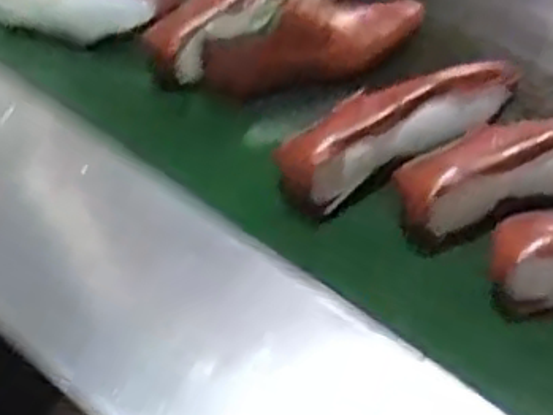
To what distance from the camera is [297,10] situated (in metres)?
1.131

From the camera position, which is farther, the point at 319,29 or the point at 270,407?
the point at 319,29

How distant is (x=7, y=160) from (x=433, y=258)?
75.9 cm

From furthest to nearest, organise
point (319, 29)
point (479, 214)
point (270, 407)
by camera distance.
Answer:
1. point (319, 29)
2. point (479, 214)
3. point (270, 407)

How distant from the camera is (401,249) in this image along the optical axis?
0.943 m

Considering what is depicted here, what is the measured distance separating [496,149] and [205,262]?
1.045 ft

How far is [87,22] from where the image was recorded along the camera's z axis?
4.200ft

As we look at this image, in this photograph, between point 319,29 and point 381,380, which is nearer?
point 381,380

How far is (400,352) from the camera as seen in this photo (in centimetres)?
82.7

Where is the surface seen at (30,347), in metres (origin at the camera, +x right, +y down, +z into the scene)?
(-0.227, 0.131, 0.881)

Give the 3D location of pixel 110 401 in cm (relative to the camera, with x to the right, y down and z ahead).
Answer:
(-14.7, 17.3, 83.2)

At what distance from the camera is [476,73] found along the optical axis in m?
0.977

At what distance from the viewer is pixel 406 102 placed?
3.133 feet

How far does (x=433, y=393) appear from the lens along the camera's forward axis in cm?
79.0

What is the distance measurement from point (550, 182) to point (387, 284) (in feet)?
0.647

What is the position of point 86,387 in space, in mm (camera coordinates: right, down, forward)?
(-170, 162, 846)

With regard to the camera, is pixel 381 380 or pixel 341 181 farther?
pixel 341 181

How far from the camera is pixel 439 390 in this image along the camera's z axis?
0.792m

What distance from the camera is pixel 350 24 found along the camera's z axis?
1150 mm

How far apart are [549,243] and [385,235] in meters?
0.194

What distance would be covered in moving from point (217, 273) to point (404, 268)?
7.57 inches

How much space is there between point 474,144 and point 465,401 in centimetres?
27.2

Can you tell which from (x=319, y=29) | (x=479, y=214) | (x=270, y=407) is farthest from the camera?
(x=319, y=29)
